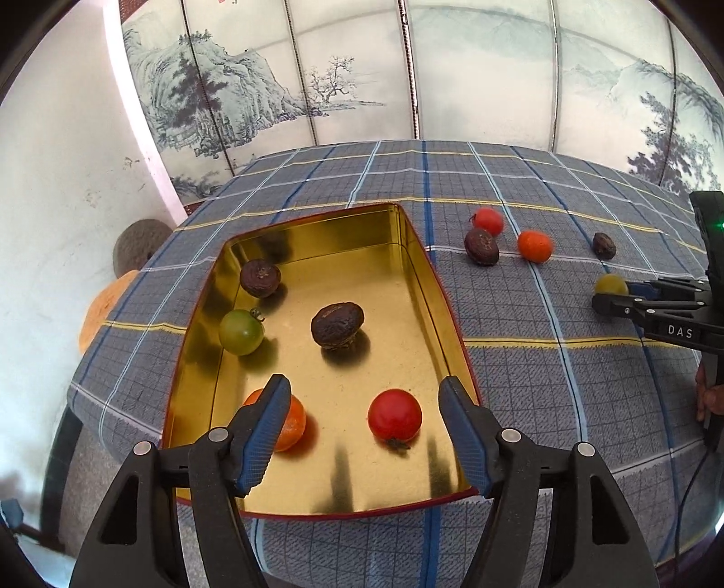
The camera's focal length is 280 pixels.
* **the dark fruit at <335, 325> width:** 0.037m
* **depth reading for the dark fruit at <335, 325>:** 0.188m
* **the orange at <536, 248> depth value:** 0.221m
